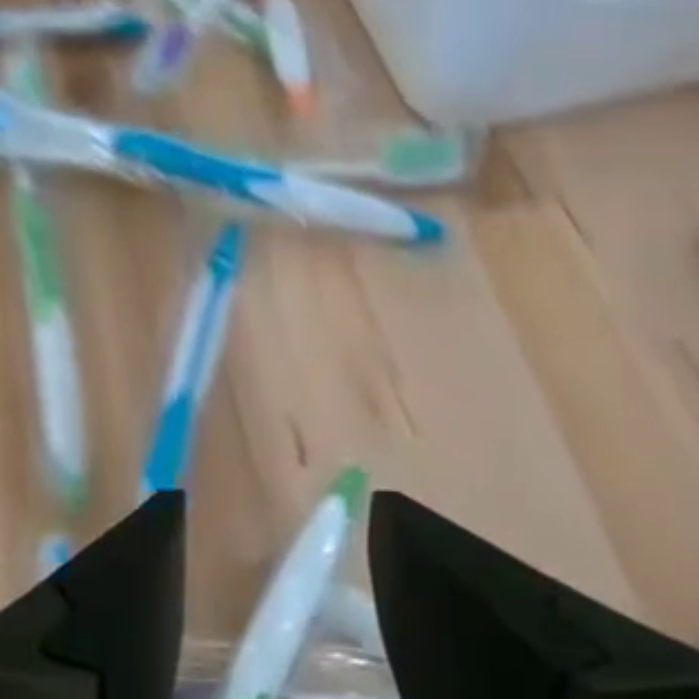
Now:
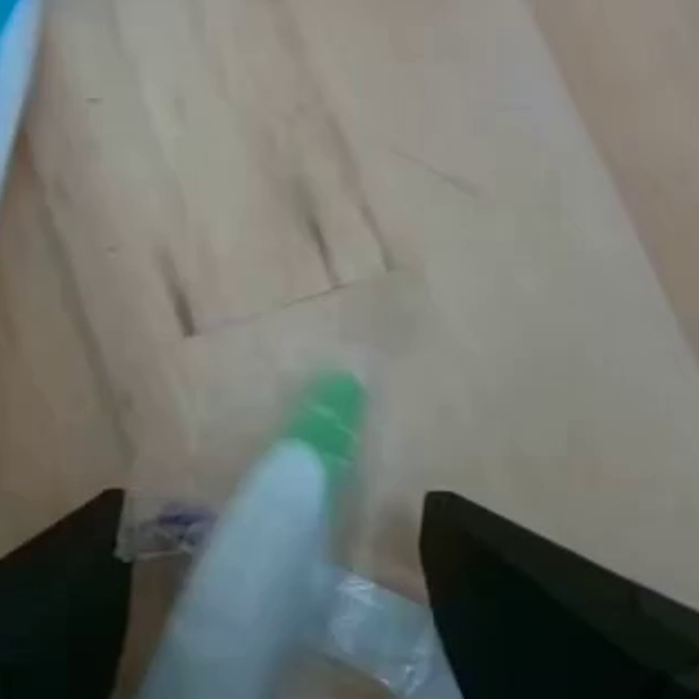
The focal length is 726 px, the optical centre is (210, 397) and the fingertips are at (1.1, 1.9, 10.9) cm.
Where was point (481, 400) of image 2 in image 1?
[461, 508]
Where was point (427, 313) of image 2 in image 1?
[434, 460]
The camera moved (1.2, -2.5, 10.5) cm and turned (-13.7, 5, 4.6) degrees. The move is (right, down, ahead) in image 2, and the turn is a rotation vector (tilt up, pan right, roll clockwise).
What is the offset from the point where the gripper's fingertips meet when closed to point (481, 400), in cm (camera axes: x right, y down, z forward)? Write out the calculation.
In image 1: (461, 508)
Lens distortion: small
Without the rotation = (461, 508) rotated by (13.7, -5, -4.6) degrees = (392, 315)
Shift in x = 392 − 481 = -89 px
Pixels from centre = 392 − 210 = 182 px
Depth = (focal length × move right − pixels from centre × move ahead) ÷ shift = (726 × 1.2 − 182 × 10.5) ÷ (-89) = (871.2 − 1911) ÷ (-89) = -1039.8 ÷ (-89) = 11.7 cm
Right of the camera = (x − centre x) × depth ÷ focal length = (481 − 210) × 11.7 ÷ 726 = 4.4 cm
Down from the camera = (y − centre y) × depth ÷ focal length = (400 − 397) × 11.7 ÷ 726 = 0.0 cm
Offset = (right, down, depth) − fingertips = (4.4, 0.0, 11.7) − (1.1, 1.9, 10.9) = (3.3, -1.9, 0.8) cm
Would closing now pinch that exact spot? maybe
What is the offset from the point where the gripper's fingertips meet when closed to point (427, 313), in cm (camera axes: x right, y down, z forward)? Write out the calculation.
In image 1: (434, 460)
Lens distortion: small
Without the rotation = (434, 460) rotated by (13.7, -5, -4.6) degrees = (365, 270)
Shift in x = 365 − 427 = -62 px
Pixels from centre = 365 − 210 = 155 px
Depth = (focal length × move right − pixels from centre × move ahead) ÷ shift = (726 × 1.2 − 155 × 10.5) ÷ (-62) = (871.2 − 1627.5) ÷ (-62) = -756.3 ÷ (-62) = 12.2 cm
Right of the camera = (x − centre x) × depth ÷ focal length = (427 − 210) × 12.2 ÷ 726 = 3.6 cm
Down from the camera = (y − centre y) × depth ÷ focal length = (313 − 397) × 12.2 ÷ 726 = -1.4 cm
Offset = (right, down, depth) − fingertips = (3.6, -1.4, 12.2) − (1.1, 1.9, 10.9) = (2.5, -3.3, 1.3) cm
Would closing now pinch that exact spot? no
